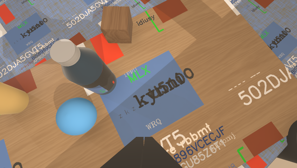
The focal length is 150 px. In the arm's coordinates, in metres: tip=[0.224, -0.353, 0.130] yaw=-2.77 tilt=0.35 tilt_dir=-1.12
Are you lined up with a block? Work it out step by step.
Block: at (117, 24)
Where the gripper would land: (149, 131)
Gap right in the picture ≈ -0.058 m
Gap up in the picture ≈ 0.202 m
Picture right, in the arm's axes = (cos(yaw), sin(yaw)) = (cos(-2.77), sin(-2.77)) = (-0.932, -0.363)
Picture up, in the arm's axes = (-sin(yaw), cos(yaw)) = (0.363, -0.932)
Move = gap right × picture right + gap up × picture up = -0.058 × (-0.932, -0.363) + 0.202 × (0.363, -0.932) = (0.127, -0.167) m
New position = tip + move = (0.224, -0.353) + (0.127, -0.167) = (0.351, -0.520) m
Distance to move = √(0.127² + (-0.167)²) = 0.210 m
Lined up (within 0.02 m)? 0.210 ≥ 0.02, so no
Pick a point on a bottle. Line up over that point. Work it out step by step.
Bottle: at (83, 66)
Where the gripper would land: (149, 131)
Gap right in the picture ≈ -0.082 m
Gap up in the picture ≈ 0.090 m
Picture right, in the arm's axes = (cos(yaw), sin(yaw)) = (cos(-2.77), sin(-2.77)) = (-0.932, -0.363)
Picture up, in the arm's axes = (-sin(yaw), cos(yaw)) = (0.363, -0.932)
Move = gap right × picture right + gap up × picture up = -0.082 × (-0.932, -0.363) + 0.090 × (0.363, -0.932) = (0.109, -0.054) m
New position = tip + move = (0.224, -0.353) + (0.109, -0.054) = (0.333, -0.407) m
Distance to move = √(0.109² + (-0.054)²) = 0.122 m
Lined up already (within 0.02 m)? 0.122 ≥ 0.02, so no
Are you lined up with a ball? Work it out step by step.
Ball: at (76, 116)
Where the gripper would land: (149, 131)
Gap right in the picture ≈ -0.114 m
Gap up in the picture ≈ 0.027 m
Picture right, in the arm's axes = (cos(yaw), sin(yaw)) = (cos(-2.77), sin(-2.77)) = (-0.932, -0.363)
Picture up, in the arm's axes = (-sin(yaw), cos(yaw)) = (0.363, -0.932)
Move = gap right × picture right + gap up × picture up = -0.114 × (-0.932, -0.363) + 0.027 × (0.363, -0.932) = (0.116, 0.016) m
New position = tip + move = (0.224, -0.353) + (0.116, 0.016) = (0.340, -0.337) m
Distance to move = √(0.116² + 0.016²) = 0.117 m
Lined up (within 0.02 m)? 0.117 ≥ 0.02, so no
